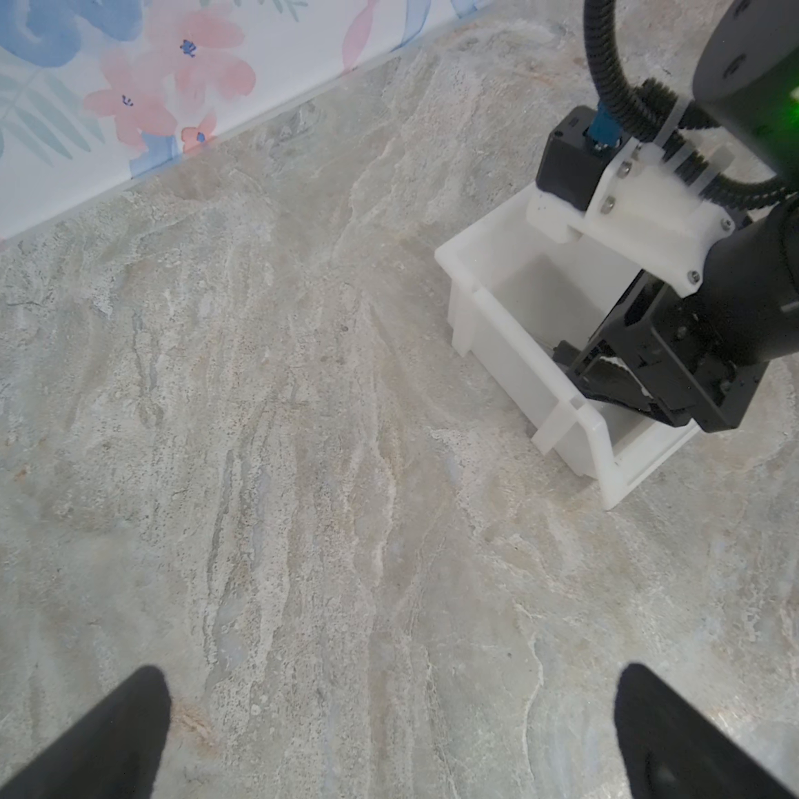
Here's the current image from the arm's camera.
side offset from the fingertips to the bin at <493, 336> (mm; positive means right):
+62
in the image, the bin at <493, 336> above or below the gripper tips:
above
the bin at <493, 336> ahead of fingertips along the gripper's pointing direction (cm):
22
